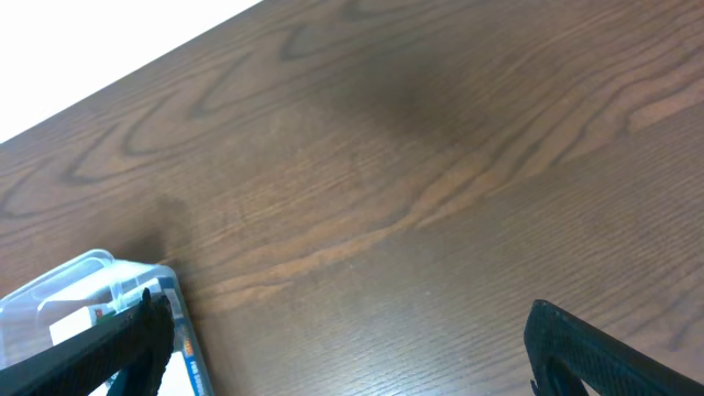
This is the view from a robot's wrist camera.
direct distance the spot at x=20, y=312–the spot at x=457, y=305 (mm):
414
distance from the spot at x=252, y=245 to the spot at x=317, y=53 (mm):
239
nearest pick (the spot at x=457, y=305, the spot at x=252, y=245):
spot at x=457, y=305
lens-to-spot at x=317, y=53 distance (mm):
428
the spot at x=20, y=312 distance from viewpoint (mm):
335
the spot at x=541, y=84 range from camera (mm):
363
